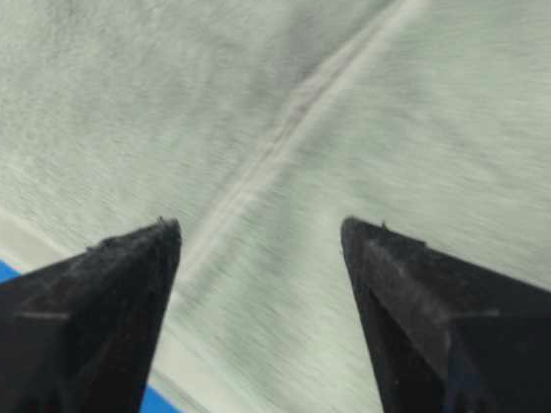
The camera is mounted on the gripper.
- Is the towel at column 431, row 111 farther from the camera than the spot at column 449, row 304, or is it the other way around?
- The towel at column 431, row 111 is deeper.
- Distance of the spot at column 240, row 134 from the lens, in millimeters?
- 330 millimeters from the camera.
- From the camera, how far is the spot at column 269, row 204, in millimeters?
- 320 millimeters or so.
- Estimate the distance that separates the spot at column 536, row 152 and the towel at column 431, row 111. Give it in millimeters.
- I get 53 millimeters.
